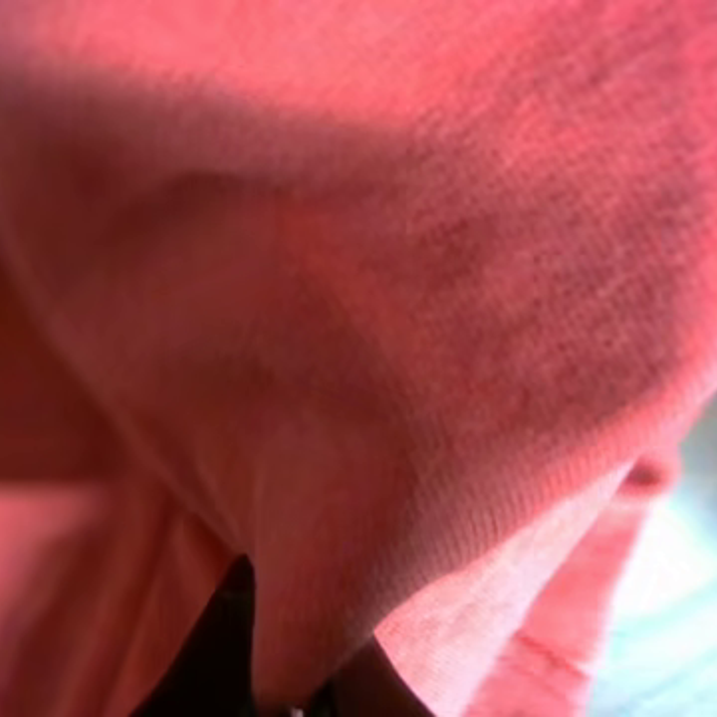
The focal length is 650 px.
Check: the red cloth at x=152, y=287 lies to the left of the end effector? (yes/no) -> Yes.
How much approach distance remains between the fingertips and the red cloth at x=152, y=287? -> 2.9 cm.
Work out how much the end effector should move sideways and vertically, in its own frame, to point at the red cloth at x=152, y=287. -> 2.1 cm to the left; 3.6 cm up.
